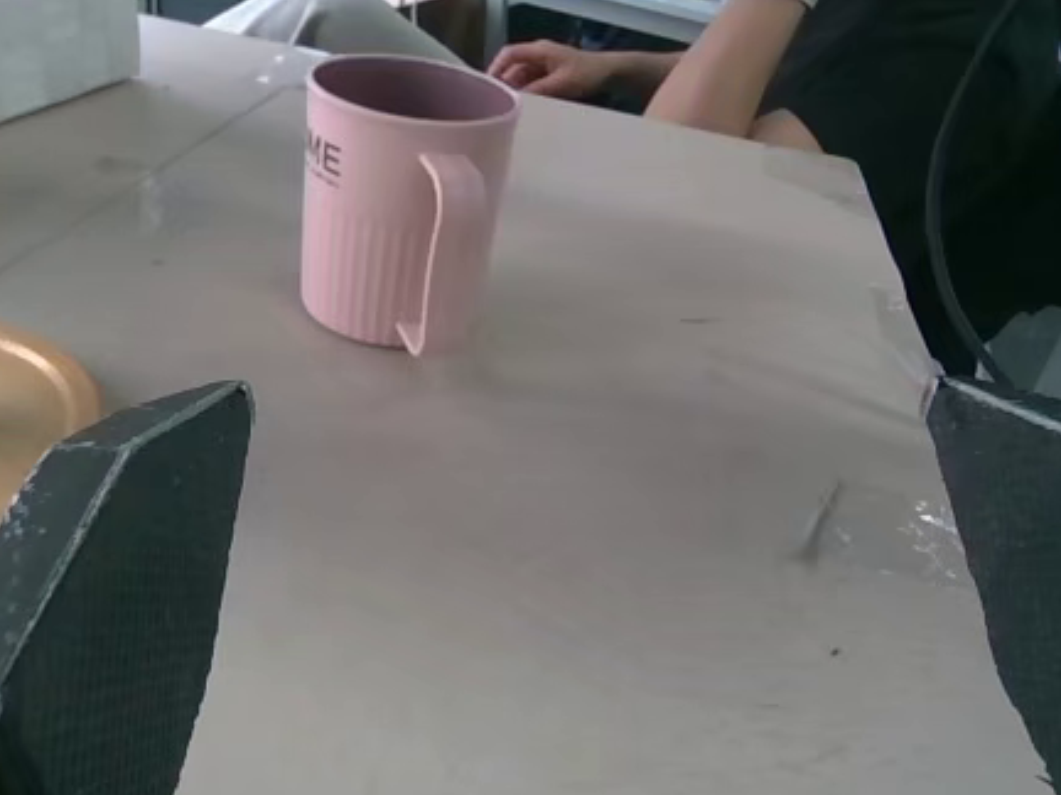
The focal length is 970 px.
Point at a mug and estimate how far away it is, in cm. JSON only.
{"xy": [406, 199], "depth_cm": 33.9}
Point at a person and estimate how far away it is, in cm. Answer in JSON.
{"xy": [873, 30], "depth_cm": 82.0}
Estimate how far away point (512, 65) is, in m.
1.066
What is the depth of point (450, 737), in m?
0.234
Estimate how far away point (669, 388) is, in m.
0.386
